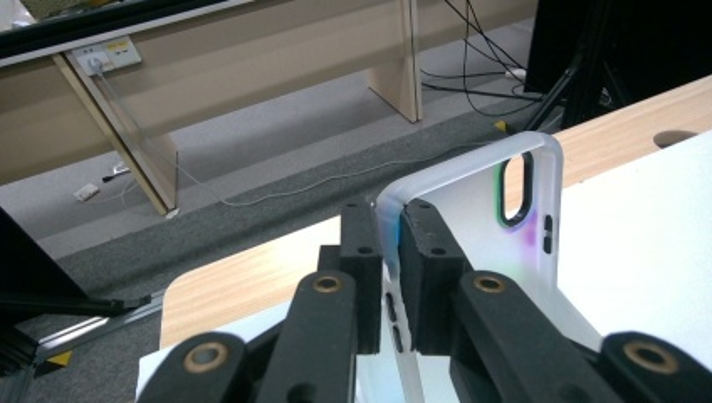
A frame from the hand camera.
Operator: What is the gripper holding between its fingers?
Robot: The edge of a translucent phone case
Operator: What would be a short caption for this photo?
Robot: Robot gripper holding a translucent phone case
Operator: Less than 9cm between the lens and the case at (496, 252)?
Robot: no
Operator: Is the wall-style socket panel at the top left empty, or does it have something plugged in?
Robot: Something is plugged in
